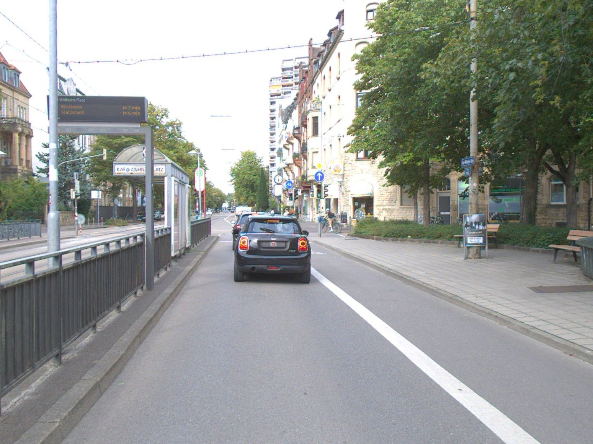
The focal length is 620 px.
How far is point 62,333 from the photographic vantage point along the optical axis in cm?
566

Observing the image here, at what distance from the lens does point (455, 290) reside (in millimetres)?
11878

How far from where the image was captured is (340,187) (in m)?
46.8

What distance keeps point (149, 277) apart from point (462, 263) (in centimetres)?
928

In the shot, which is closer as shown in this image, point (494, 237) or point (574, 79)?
point (574, 79)

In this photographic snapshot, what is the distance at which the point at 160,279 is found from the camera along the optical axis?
12.1 metres

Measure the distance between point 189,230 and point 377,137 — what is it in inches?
531

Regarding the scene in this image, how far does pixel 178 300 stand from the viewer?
10.4 meters

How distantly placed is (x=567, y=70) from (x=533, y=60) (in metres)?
0.64

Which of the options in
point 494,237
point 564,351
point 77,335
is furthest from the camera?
point 494,237

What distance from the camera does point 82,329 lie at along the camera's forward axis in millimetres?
6219

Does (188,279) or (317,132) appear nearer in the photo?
(188,279)

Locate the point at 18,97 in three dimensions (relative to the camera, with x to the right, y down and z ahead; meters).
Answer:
(-29.78, -12.68, 65.47)

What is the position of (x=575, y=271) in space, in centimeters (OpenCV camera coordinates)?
(621, 106, 1386)

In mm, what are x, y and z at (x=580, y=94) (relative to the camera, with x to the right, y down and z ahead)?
(5681, -2428, 12428)

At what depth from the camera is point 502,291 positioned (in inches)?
449

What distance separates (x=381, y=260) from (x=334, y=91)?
38.6 metres

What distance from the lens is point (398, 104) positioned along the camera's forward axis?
25862 millimetres

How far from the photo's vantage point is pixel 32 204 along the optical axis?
2123 inches

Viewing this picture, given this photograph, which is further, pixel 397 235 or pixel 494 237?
pixel 397 235

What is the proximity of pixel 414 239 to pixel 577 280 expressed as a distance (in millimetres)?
14101

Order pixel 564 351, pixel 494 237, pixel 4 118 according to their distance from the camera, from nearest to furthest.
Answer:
pixel 564 351, pixel 494 237, pixel 4 118

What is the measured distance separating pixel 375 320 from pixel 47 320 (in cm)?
507
